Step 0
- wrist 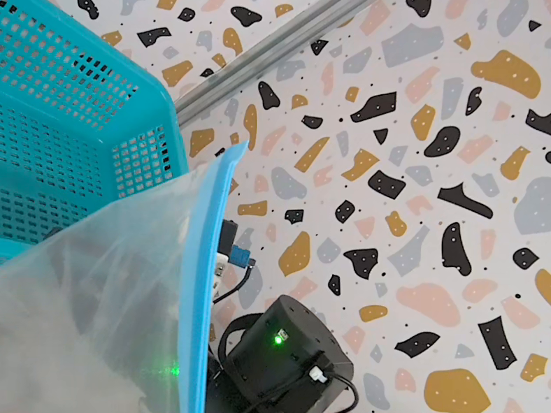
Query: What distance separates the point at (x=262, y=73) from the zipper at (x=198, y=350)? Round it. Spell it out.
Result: sixty-nine centimetres
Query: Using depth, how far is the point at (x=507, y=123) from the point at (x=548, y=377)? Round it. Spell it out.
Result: twenty-seven centimetres
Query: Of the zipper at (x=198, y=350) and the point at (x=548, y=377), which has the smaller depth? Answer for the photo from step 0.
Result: the zipper at (x=198, y=350)
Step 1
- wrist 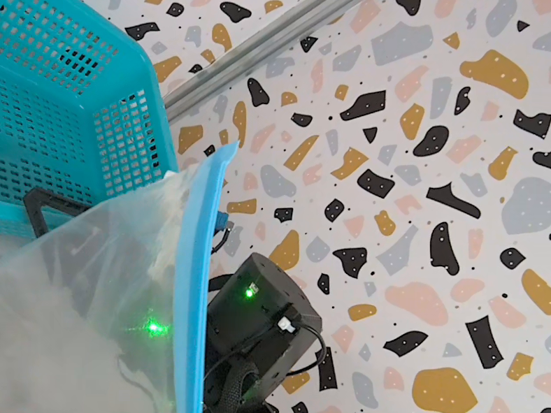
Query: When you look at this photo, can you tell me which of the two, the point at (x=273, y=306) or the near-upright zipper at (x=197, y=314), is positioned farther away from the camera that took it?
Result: the point at (x=273, y=306)
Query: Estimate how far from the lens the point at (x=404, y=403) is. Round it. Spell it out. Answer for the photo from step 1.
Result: sixty centimetres
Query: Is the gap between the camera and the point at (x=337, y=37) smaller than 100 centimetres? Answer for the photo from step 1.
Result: yes
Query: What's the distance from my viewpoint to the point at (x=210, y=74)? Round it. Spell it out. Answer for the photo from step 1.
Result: seventy-six centimetres
